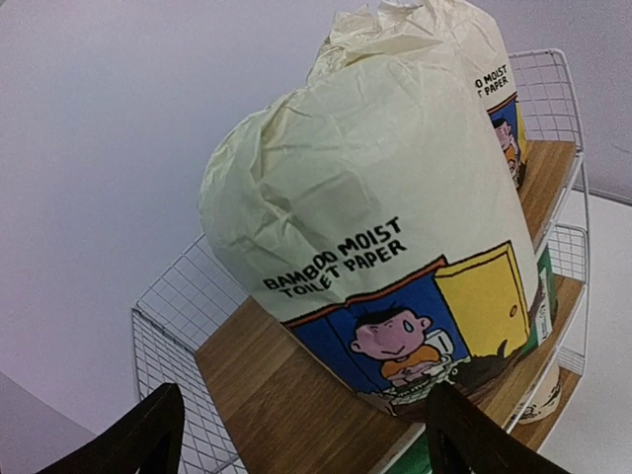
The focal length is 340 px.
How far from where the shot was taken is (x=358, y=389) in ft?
0.376

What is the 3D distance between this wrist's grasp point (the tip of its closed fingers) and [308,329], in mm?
24

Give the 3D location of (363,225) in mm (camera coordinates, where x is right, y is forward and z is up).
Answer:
(13, 78, 1)

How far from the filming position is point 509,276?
0.096 meters

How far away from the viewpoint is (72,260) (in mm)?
432

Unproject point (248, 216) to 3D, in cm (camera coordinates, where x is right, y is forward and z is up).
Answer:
(-1.5, 8.4, 0.4)

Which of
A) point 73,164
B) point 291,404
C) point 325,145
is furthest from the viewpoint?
point 73,164

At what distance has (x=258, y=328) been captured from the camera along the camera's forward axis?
0.800ft

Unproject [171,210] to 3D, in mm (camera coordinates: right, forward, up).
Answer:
(-202, 477, 31)

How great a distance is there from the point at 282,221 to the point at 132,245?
46.5 centimetres

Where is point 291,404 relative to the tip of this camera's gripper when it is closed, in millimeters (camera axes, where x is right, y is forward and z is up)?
(-8, 81, -45)

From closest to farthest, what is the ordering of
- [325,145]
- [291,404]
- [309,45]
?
1. [325,145]
2. [291,404]
3. [309,45]

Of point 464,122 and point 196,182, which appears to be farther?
point 196,182

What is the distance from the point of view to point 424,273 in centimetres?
8.4

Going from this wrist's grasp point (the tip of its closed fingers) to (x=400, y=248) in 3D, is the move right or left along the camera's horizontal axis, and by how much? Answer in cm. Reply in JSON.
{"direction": "right", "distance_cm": 2.3}

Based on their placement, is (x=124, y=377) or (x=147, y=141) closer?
(x=147, y=141)

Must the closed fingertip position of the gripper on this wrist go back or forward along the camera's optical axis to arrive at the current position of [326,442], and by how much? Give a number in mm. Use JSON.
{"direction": "forward", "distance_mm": 49}

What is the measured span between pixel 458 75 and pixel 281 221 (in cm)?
6.0

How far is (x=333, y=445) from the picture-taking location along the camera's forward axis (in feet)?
0.457

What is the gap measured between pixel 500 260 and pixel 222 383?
0.201 meters

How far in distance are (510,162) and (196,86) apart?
42.8cm

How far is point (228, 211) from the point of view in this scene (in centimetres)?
8.8

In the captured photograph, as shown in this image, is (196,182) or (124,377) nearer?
(196,182)

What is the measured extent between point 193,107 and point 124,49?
0.140 metres

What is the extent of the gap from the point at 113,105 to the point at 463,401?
51.0 cm

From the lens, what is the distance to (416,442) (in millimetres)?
157

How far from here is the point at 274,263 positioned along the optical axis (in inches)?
3.42
